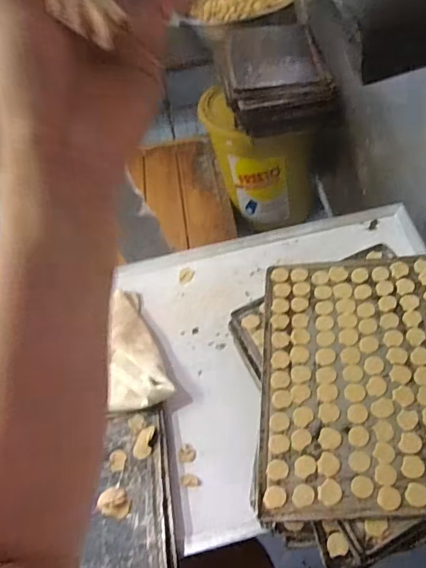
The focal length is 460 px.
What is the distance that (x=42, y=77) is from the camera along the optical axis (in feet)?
0.862

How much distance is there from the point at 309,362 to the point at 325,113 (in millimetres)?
1346

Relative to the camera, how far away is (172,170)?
8.016ft

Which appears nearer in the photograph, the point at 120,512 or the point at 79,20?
the point at 79,20

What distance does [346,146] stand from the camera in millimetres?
1783

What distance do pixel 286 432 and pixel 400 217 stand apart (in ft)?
1.940

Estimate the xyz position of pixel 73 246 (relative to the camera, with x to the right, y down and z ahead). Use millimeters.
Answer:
(-74, -19, 285)

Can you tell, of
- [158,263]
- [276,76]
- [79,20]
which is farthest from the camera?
[276,76]

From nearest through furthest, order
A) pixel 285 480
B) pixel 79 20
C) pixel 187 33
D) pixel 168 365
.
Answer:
pixel 79 20 → pixel 285 480 → pixel 168 365 → pixel 187 33

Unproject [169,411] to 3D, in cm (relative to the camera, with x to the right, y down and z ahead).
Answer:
(-6.8, 22.9, 83.2)

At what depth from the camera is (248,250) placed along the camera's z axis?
3.458 ft

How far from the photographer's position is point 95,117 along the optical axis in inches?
10.57

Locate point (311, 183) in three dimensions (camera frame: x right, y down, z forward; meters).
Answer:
(0.446, -0.437, 2.014)

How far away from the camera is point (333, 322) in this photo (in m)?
0.778

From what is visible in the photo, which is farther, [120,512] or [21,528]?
[120,512]

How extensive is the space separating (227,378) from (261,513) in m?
0.300

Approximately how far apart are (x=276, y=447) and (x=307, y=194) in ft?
5.168

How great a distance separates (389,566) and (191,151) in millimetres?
2089

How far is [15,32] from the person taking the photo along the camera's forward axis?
263 mm

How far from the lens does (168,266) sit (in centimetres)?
108.3

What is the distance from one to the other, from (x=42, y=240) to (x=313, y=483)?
19.92 inches

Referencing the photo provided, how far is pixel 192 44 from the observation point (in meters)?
2.374

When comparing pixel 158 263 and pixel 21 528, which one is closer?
pixel 21 528
